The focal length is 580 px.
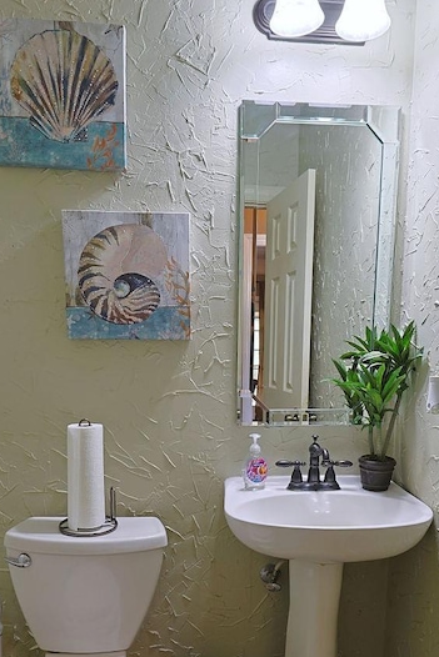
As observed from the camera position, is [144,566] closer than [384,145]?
Yes

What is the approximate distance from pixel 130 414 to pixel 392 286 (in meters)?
0.85

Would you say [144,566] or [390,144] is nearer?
[144,566]

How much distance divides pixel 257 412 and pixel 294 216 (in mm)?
566

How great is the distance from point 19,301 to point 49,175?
340 mm

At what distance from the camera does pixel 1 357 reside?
1.61m

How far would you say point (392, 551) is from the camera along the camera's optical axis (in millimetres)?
1322

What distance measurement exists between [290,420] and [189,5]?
1.13m

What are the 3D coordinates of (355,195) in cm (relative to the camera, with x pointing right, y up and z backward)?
(39, 37, -175)

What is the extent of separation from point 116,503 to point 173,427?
278 mm

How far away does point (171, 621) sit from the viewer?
1640 mm

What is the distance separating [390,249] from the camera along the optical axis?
1.75 meters

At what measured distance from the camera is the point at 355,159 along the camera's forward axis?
5.72ft

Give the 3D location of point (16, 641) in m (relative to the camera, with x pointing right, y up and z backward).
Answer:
(-0.61, -0.94, -1.60)

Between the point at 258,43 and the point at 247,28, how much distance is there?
0.15ft

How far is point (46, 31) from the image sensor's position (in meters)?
1.61

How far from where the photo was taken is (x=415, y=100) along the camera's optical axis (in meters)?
1.69

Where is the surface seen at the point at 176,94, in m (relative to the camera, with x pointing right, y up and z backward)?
(-0.11, 0.60, -1.66)

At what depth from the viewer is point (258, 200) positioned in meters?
1.68

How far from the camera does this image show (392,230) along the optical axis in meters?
1.75

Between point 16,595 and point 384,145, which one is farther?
point 384,145
